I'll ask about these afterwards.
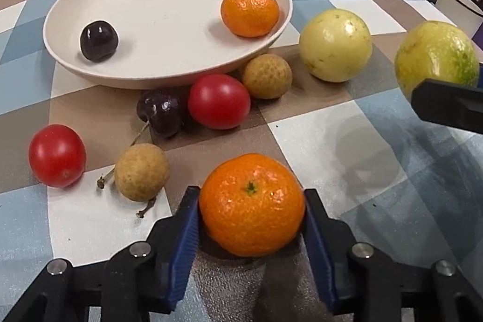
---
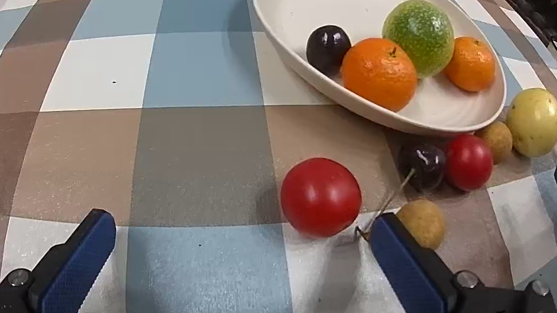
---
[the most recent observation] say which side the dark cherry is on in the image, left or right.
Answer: right
